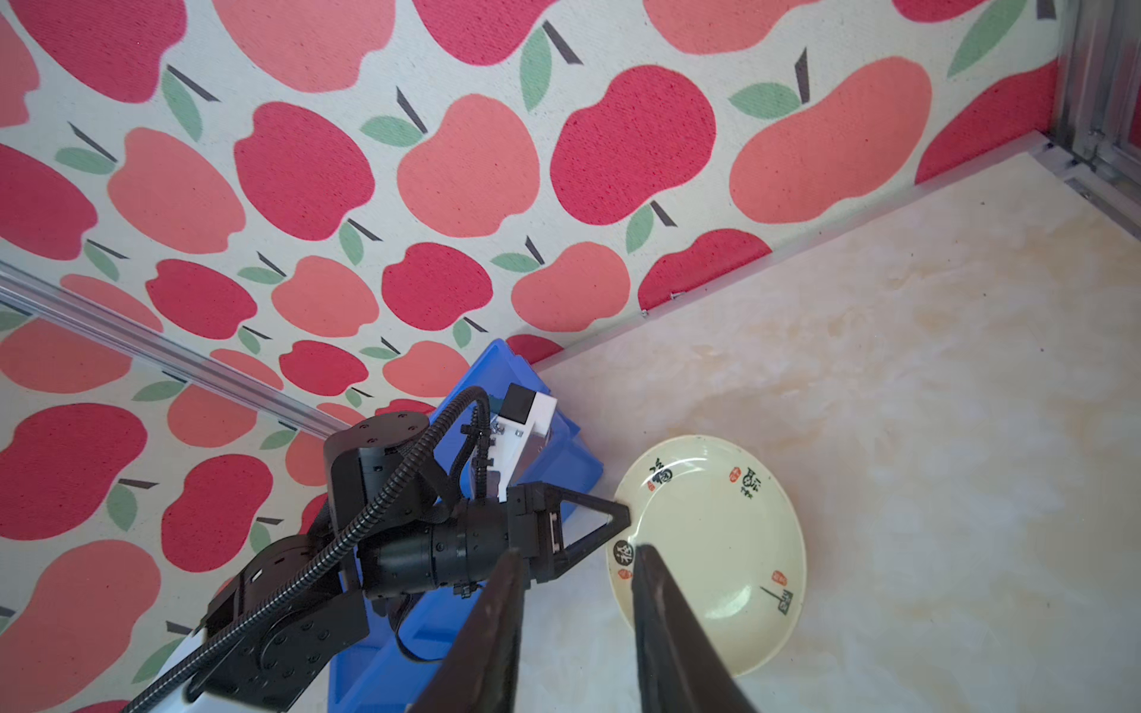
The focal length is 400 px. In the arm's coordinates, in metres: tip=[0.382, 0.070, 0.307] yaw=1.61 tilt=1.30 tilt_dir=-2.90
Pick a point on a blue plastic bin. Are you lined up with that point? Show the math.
Blue plastic bin: pixel (378, 681)
Spot straight below the gripper: (834, 683)
Gap right in the image ≈ -0.384 m
Gap up in the image ≈ 0.020 m
Image right, in the arm's axes = (cos(yaw), sin(yaw)) = (cos(1.61), sin(1.61)) = (-0.039, 0.999)
Image up, in the arm's axes = (-sin(yaw), cos(yaw)) = (-0.999, -0.039)
Move = gap right × image right + gap up × image up = -0.384 × (-0.039, 0.999) + 0.020 × (-0.999, -0.039) = (-0.005, -0.384) m
Target = tip + move = (0.382, 0.070) + (-0.005, -0.384) = (0.377, -0.314) m
Distance to move = √((-0.005)² + (-0.384)²) = 0.384 m
Lined up (within 0.02 m)? 0.384 ≥ 0.02, so no
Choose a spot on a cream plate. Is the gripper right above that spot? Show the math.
Cream plate: pixel (711, 508)
Spot straight below the gripper: (834, 683)
Gap right in the image ≈ -0.038 m
Gap up in the image ≈ 0.103 m
Image right, in the arm's axes = (cos(yaw), sin(yaw)) = (cos(1.61), sin(1.61)) = (-0.039, 0.999)
Image up, in the arm's axes = (-sin(yaw), cos(yaw)) = (-0.999, -0.039)
Move = gap right × image right + gap up × image up = -0.038 × (-0.039, 0.999) + 0.103 × (-0.999, -0.039) = (-0.101, -0.042) m
Target = tip + move = (0.382, 0.070) + (-0.101, -0.042) = (0.281, 0.028) m
Distance to move = √((-0.101)² + (-0.042)²) = 0.109 m
Lined up (within 0.02 m)? 0.109 ≥ 0.02, so no
